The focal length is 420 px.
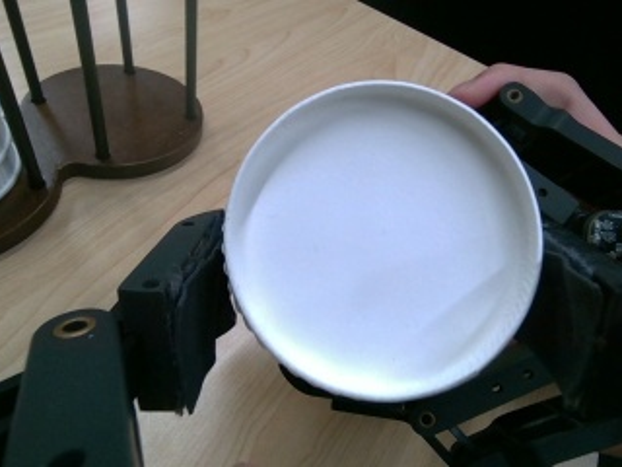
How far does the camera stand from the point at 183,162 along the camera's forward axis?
271 mm

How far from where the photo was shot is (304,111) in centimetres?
8.2

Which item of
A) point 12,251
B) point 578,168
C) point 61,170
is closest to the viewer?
point 578,168

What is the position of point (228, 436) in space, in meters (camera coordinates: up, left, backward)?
(-0.083, 0.034, -0.173)

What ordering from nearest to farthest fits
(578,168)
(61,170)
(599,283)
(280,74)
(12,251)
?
(599,283) → (578,168) → (12,251) → (61,170) → (280,74)

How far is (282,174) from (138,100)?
9.34 inches

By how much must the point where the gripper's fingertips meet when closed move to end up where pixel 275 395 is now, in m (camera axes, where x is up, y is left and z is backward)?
(-0.065, 0.028, -0.074)

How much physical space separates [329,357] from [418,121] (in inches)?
1.92

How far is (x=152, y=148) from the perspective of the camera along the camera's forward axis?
25.7 cm

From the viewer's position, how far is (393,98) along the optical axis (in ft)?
0.268

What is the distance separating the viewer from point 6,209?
0.686 feet

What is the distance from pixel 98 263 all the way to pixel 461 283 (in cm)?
19.0

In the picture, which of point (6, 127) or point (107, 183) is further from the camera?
point (107, 183)

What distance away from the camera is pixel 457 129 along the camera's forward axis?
82 mm

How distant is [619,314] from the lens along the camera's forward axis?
64 mm

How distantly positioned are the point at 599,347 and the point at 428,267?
0.030 m

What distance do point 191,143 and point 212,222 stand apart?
191 mm

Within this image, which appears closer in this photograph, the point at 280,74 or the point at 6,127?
the point at 6,127

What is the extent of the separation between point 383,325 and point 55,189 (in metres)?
0.214

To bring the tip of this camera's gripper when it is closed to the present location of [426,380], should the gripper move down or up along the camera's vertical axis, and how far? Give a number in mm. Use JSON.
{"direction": "down", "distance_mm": 19}

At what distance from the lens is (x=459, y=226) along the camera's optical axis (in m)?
0.082

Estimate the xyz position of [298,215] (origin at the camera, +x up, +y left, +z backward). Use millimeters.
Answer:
(4, 2, -85)

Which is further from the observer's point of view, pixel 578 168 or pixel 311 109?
pixel 578 168

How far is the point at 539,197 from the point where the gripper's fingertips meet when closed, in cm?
6.3

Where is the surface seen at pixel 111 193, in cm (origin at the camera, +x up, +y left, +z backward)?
(2.3, 11.4, -24.3)

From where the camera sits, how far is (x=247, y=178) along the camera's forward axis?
0.276 feet

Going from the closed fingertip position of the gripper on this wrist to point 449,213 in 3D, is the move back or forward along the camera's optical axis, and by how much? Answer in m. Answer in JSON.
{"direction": "back", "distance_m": 0.031}
